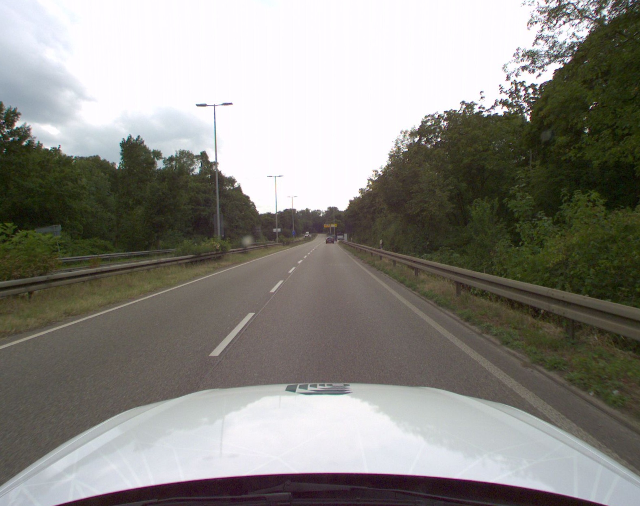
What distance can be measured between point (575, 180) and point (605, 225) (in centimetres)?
2093

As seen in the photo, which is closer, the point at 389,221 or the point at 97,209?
the point at 389,221

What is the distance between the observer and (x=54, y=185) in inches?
1583

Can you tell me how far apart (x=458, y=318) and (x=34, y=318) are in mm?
7672

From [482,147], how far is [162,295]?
26.2m

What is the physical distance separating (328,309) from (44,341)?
16.3 feet

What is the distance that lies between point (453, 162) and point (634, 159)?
78.9ft

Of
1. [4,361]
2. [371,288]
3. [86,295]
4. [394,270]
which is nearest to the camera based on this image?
[4,361]

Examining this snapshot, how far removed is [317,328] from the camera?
660cm

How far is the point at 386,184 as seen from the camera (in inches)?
1063

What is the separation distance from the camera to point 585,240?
9.00m

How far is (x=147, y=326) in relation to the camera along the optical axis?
692 centimetres

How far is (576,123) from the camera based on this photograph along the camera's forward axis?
7859 mm

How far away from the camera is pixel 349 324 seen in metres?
6.94

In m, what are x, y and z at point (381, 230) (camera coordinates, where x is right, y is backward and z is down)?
(7.01, -45.43, -2.56)

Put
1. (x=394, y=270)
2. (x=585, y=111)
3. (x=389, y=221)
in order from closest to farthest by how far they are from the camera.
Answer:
(x=585, y=111) → (x=394, y=270) → (x=389, y=221)

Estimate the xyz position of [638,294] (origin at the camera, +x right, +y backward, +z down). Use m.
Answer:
(6.74, -8.53, 0.86)

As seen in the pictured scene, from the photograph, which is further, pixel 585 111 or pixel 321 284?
pixel 321 284

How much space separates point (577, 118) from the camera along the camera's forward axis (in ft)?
25.3

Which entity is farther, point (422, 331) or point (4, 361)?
point (422, 331)

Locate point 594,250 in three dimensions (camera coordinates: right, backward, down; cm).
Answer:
(609, -888, -7)

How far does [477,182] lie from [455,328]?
2618 cm

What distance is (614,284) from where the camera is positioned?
8.50 metres
